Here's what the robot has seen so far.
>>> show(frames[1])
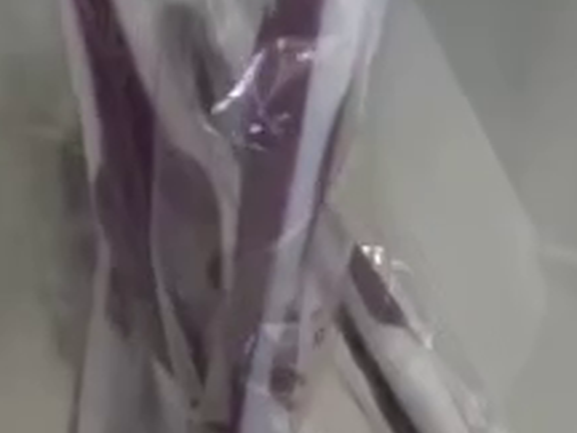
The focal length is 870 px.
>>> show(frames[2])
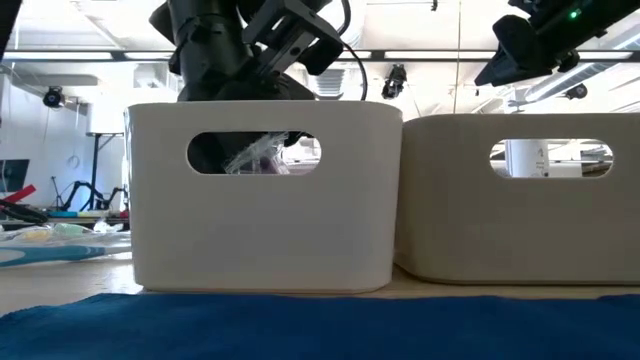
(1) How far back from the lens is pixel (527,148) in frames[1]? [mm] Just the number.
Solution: 157
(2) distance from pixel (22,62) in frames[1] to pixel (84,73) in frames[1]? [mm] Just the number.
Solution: 8
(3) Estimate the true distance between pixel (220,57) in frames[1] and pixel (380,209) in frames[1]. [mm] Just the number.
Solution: 49
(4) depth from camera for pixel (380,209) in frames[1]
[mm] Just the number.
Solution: 142
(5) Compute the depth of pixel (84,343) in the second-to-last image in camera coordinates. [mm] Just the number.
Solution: 115
